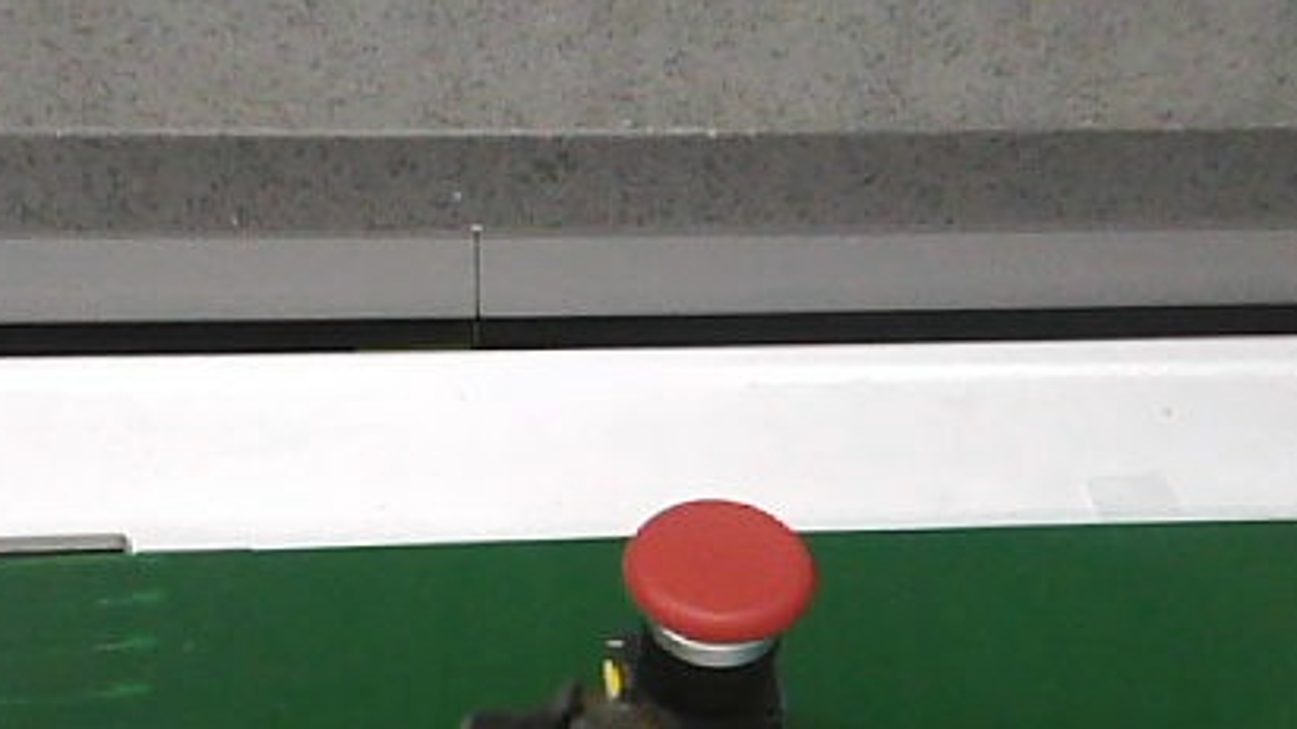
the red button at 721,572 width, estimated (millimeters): 38
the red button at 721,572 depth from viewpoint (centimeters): 31.8
